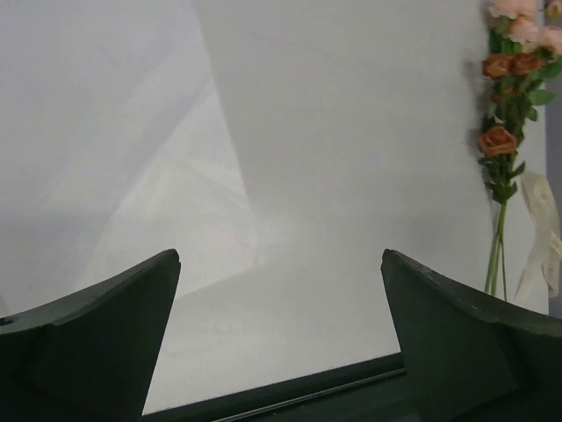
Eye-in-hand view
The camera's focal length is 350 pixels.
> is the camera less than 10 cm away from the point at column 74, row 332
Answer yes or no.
yes
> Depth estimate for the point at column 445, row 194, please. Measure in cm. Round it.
59 cm
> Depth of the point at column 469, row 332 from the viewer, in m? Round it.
0.08 m
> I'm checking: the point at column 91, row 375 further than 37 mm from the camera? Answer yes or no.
yes
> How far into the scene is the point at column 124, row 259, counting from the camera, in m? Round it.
0.36 m
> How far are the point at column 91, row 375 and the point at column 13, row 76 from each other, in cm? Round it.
35 cm
